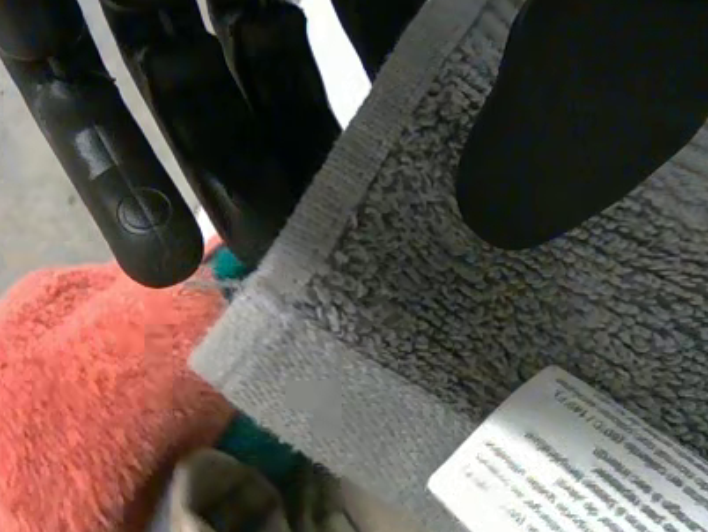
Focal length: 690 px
Which is nearer in depth, the spot at pixel [90, 254] or the spot at pixel [134, 404]?
The nearer one is the spot at pixel [134, 404].

Determine whether the spot at pixel [97, 272] is located at a distance greater than 100 mm from the camera. (yes/no)
yes

Depth comparison between the spot at pixel [383, 515] and the spot at pixel [110, 455]: which is farther?
The spot at pixel [383, 515] is more distant.

